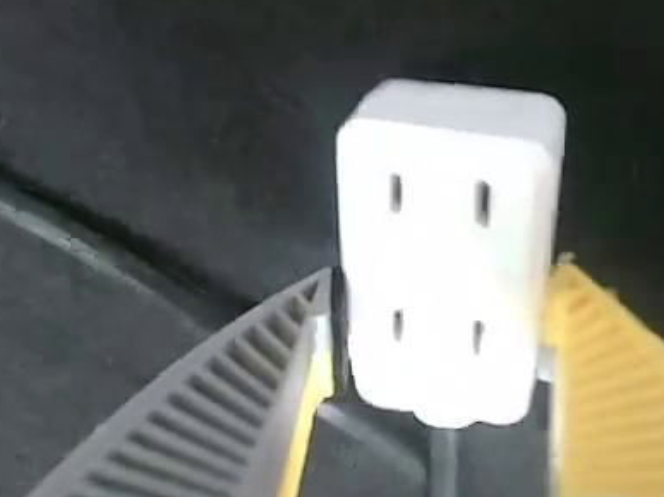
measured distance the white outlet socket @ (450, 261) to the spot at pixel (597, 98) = 1.5 in
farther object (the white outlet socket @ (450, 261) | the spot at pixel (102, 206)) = The spot at pixel (102, 206)
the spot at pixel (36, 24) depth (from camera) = 4.7 in
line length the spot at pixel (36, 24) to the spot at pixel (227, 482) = 2.9 in
